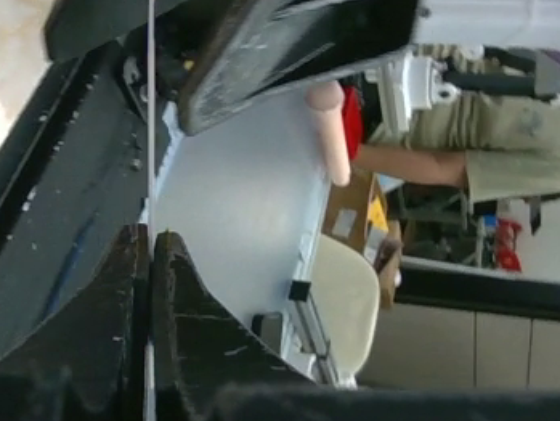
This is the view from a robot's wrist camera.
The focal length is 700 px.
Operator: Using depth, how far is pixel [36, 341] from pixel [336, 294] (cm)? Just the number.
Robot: 145.4
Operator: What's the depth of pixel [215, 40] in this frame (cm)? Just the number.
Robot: 16.8
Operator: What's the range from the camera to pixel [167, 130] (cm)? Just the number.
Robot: 55.4
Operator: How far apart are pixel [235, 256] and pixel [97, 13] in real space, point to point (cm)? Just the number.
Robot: 53.8
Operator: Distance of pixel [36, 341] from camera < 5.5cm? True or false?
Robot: False.
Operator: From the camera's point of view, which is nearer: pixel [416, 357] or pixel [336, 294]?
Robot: pixel [336, 294]
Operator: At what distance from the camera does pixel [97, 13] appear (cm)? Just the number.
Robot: 19.6
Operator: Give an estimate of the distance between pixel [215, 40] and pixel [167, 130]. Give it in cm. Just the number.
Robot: 39.4
